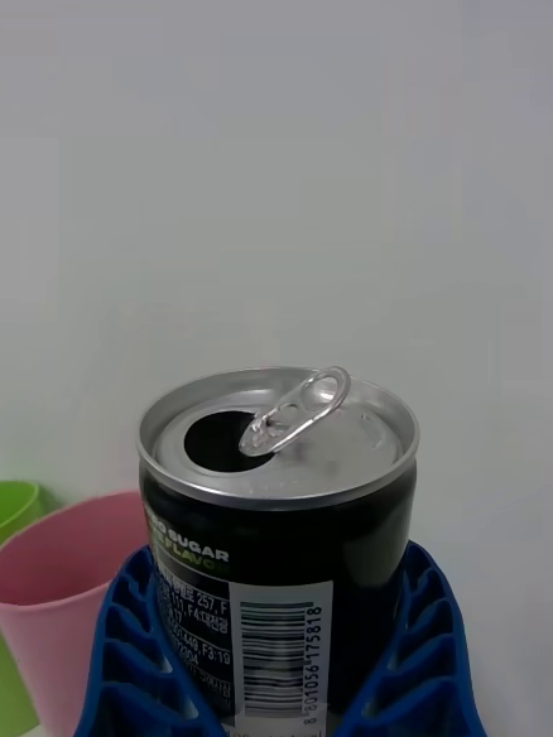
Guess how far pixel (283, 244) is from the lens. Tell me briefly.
Maybe 35.5 cm.
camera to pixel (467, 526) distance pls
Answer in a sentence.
That's 34.4 cm.
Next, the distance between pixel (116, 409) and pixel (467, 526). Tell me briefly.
~32.5 cm
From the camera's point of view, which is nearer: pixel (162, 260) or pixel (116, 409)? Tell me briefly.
Closer: pixel (162, 260)
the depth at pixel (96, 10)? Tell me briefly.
Estimated at 38.9 cm.
